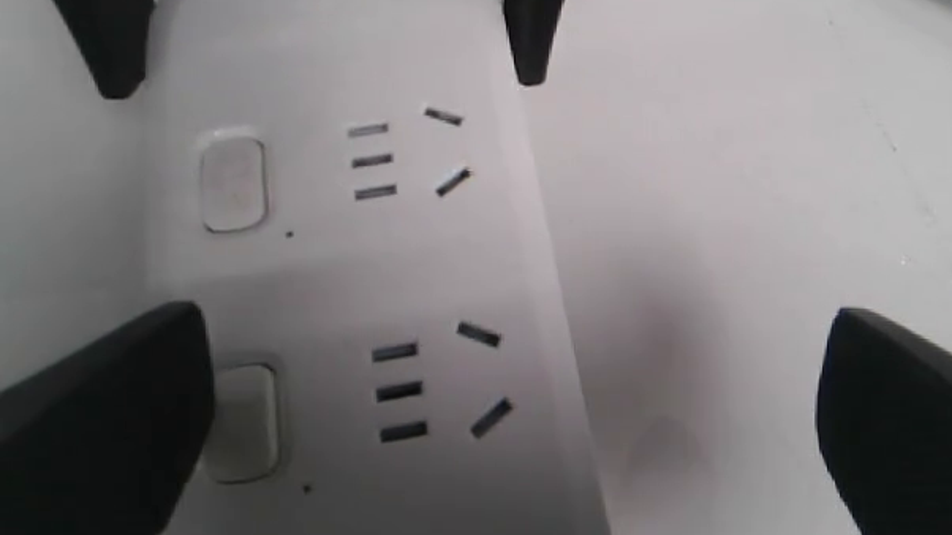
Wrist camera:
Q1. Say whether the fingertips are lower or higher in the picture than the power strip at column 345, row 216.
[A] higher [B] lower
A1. B

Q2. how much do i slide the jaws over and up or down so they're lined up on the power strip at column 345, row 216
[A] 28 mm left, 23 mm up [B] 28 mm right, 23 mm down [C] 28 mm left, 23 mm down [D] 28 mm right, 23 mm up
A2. A

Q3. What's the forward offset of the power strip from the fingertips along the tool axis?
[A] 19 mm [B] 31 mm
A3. A

